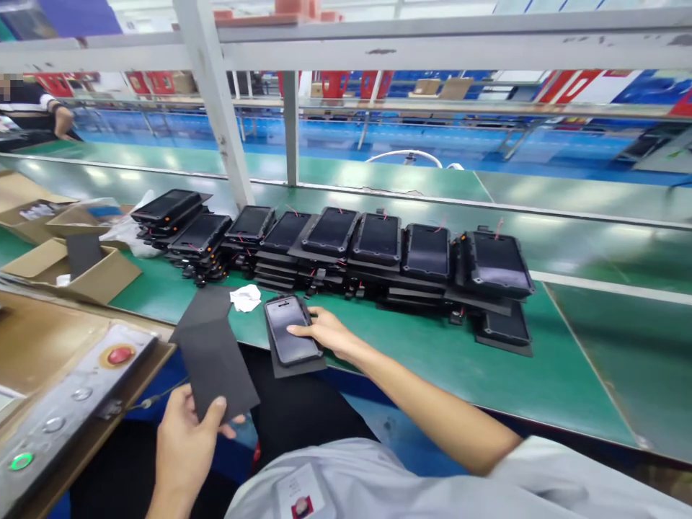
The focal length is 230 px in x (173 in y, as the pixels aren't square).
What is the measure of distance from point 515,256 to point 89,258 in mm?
909

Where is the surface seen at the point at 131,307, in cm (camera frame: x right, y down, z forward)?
(-52.3, 16.1, 45.0)

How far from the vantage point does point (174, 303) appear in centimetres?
47.0

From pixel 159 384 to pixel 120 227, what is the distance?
49.9 cm

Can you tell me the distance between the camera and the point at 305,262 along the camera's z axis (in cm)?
45.5

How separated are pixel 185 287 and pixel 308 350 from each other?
14.64 inches

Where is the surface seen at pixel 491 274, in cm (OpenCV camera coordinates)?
(22.5, 3.1, 43.6)

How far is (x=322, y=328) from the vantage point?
0.40 metres

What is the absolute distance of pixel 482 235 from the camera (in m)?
0.51

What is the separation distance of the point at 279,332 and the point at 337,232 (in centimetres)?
28.7

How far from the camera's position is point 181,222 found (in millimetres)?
466

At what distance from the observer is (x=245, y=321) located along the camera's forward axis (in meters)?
0.47

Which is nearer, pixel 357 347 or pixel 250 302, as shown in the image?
pixel 357 347

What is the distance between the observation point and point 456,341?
0.55 metres

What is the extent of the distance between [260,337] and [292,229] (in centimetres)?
32.2

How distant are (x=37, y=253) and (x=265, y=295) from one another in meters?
0.59

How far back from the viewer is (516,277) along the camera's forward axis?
1.449 feet

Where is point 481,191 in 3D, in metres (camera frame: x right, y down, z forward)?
(2.223, -1.563, 4.525)

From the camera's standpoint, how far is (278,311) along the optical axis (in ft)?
1.52
